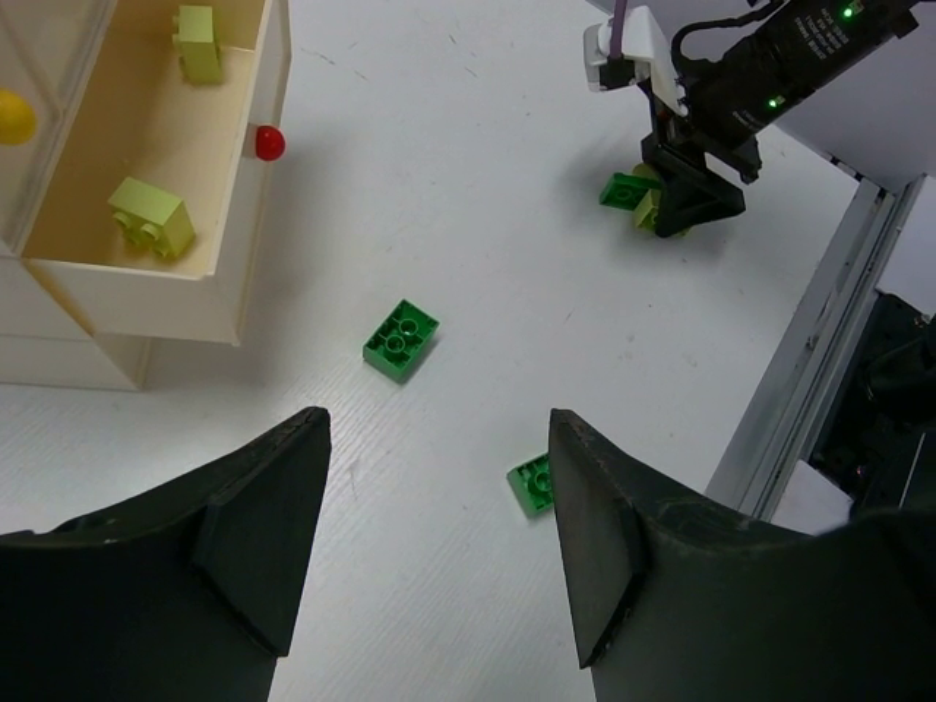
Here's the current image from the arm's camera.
**Question:** Where should a text box go to avoid covering the red knob, right or left?
**Answer:** Right

**Question:** With pixel x increasing to the right, is the red knob's x-coordinate minus the image centre's x positive or negative?
**Answer:** Negative

